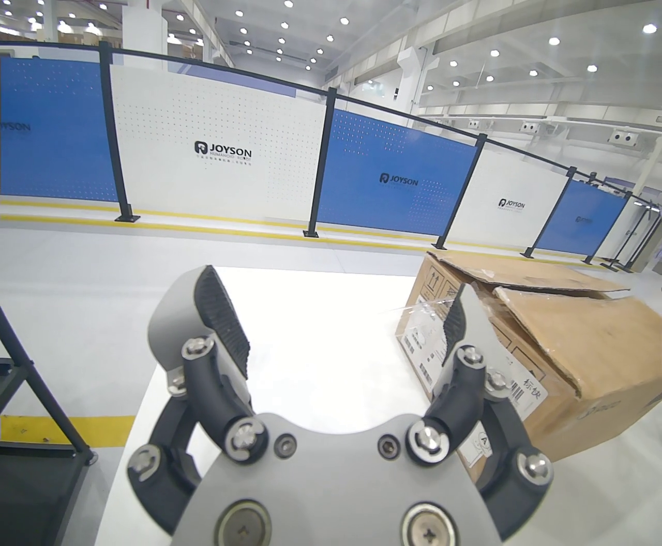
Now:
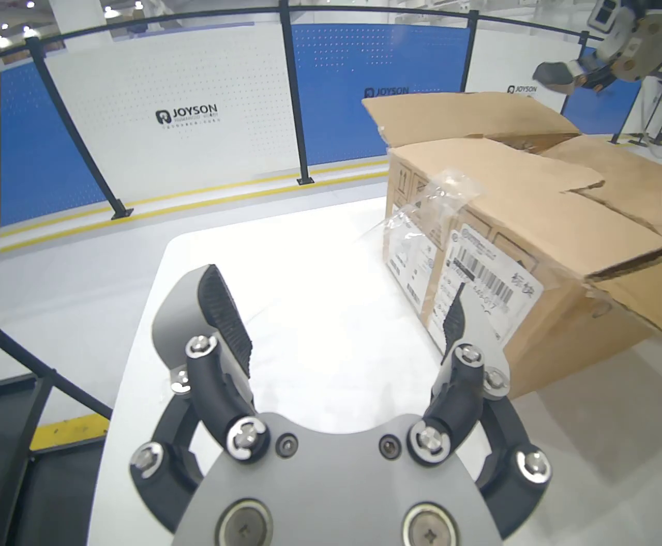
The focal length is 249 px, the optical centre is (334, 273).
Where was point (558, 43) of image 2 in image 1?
[547, 172]
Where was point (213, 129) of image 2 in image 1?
[240, 169]
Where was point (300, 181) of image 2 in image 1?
[305, 233]
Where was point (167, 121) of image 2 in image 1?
[203, 152]
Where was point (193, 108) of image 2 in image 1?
[230, 148]
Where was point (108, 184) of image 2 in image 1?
[125, 188]
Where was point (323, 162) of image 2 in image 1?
[330, 222]
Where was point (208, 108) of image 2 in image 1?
[244, 152]
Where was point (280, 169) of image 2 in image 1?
[290, 218]
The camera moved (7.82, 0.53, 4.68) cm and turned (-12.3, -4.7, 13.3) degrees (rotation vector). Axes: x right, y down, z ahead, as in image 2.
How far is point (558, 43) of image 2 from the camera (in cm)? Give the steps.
In image 1: (547, 172)
Lens distortion: too large to triangulate
Depth by eye ~ 188.3 cm
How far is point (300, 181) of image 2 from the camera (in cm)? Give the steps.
In image 1: (305, 233)
Lens distortion: small
With the camera's turn undone = (305, 233) rotated by (12.3, 4.7, -13.3) degrees = (309, 182)
Parallax in x = 309 - 300 = 9 px, too small to triangulate
Depth by eye ~ 218.9 cm
